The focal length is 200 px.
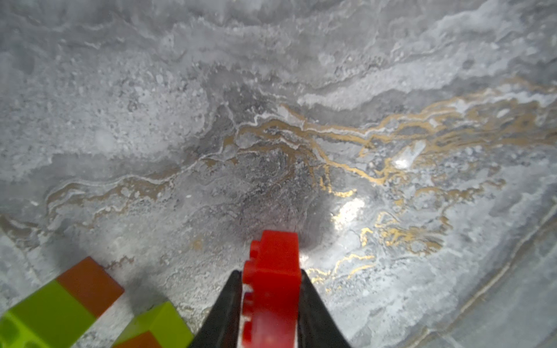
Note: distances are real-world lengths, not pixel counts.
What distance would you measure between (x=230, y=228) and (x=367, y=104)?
9.3cm

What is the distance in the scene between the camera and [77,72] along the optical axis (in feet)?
0.339

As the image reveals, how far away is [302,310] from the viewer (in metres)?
0.072

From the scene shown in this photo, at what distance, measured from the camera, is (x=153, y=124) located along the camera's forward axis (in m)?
0.104

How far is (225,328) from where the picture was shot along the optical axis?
0.205ft

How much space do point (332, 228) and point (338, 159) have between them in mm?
35

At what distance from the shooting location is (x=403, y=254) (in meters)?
0.104

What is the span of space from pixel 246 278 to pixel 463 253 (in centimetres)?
11.2

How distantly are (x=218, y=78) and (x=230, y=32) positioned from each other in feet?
0.066

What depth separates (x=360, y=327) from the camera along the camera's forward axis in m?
0.115

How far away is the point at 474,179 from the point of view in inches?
3.67

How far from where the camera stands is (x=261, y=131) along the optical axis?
0.099 m

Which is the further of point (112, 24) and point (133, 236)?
point (133, 236)

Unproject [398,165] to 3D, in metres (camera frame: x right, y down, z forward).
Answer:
(0.063, -0.002, 0.096)

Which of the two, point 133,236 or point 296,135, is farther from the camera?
point 133,236

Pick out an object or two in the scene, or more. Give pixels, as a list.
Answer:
- red lego brick [273, 253]

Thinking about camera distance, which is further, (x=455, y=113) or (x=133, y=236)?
(x=133, y=236)

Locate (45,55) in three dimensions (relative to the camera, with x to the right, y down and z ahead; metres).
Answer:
(-0.120, -0.057, 0.103)
